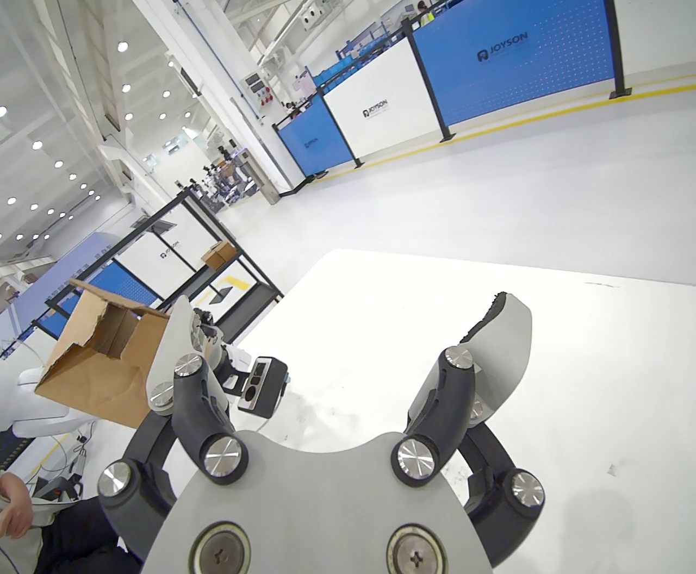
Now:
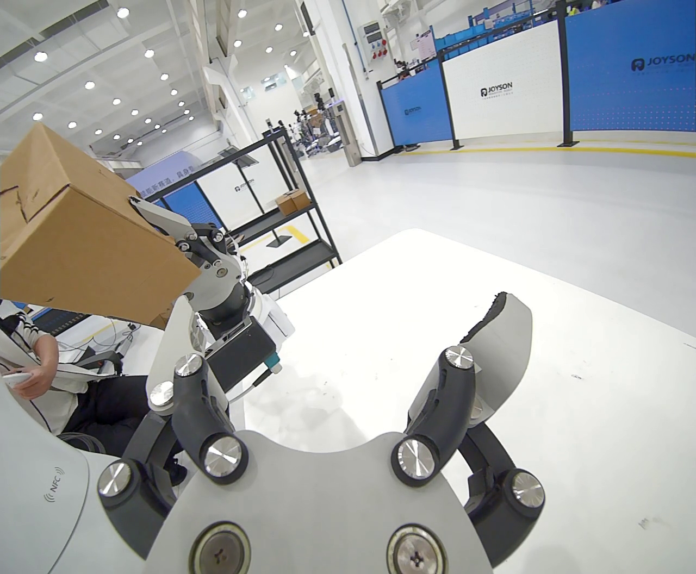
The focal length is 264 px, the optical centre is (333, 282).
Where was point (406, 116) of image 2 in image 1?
[307, 148]
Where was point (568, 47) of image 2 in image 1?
[424, 57]
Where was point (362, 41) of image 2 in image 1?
[247, 92]
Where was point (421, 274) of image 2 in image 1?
[349, 289]
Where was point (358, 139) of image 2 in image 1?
[270, 179]
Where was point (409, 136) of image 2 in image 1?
[316, 165]
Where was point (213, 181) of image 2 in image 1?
[134, 255]
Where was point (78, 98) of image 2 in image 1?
out of view
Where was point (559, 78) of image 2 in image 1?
[425, 85]
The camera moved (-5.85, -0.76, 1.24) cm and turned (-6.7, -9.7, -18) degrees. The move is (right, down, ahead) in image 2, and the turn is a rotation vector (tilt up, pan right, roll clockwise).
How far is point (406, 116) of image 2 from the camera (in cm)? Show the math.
In image 1: (307, 148)
Lens distortion: too large to triangulate
Estimated depth ≈ 383.2 cm
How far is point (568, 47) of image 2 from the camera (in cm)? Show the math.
In image 1: (424, 57)
Lens distortion: too large to triangulate
Estimated depth ≈ 191.0 cm
